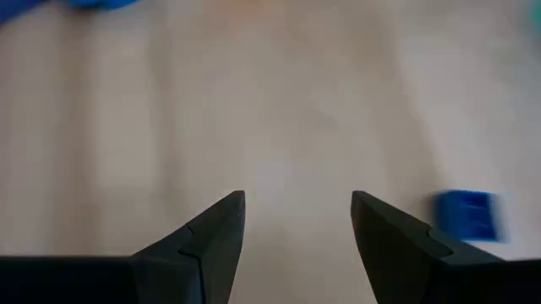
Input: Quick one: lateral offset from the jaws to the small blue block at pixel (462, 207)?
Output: 0.112 m right.
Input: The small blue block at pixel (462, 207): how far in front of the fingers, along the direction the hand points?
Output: Around 0.057 m.
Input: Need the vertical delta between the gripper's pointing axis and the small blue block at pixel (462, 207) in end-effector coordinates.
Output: 0.039 m down.
